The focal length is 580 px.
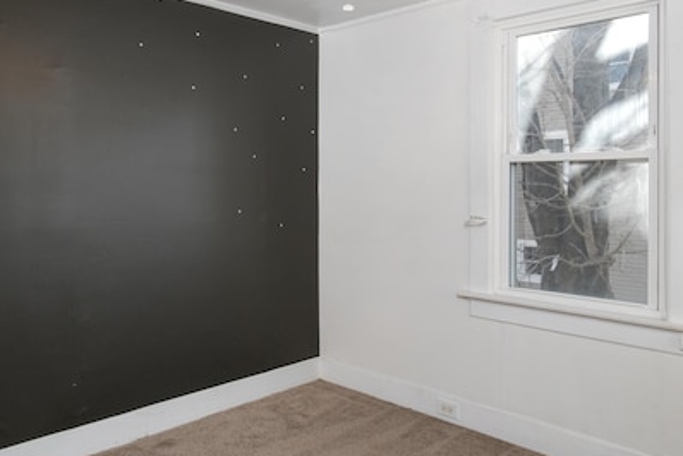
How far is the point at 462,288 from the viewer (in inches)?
130

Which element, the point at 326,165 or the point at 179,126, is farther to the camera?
the point at 326,165

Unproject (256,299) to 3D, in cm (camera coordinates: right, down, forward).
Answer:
(-53, 43, 359)

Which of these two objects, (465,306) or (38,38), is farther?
(465,306)

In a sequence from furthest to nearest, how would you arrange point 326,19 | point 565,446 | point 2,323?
point 326,19, point 565,446, point 2,323

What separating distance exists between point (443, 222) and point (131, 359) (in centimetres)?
183

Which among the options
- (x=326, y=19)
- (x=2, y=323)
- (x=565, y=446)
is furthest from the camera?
(x=326, y=19)

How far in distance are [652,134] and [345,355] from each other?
2.19 m

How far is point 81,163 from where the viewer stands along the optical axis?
2.70m

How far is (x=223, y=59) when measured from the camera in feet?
10.8

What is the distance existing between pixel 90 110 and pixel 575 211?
2.42 meters

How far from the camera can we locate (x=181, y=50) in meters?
3.08

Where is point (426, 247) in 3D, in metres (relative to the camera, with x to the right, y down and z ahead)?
(0.48, 0.11, 3.44)

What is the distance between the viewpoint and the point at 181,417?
3193 millimetres

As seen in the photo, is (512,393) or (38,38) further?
(512,393)

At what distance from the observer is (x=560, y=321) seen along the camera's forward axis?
2.98 m

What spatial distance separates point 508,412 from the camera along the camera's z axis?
3.16m

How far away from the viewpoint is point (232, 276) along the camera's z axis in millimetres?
3444

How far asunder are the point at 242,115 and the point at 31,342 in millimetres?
1669

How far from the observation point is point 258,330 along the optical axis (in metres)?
3.61

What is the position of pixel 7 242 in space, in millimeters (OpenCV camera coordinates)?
(-1477, 66, 2474)

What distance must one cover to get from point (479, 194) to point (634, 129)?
78 cm

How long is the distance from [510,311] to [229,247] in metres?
1.57
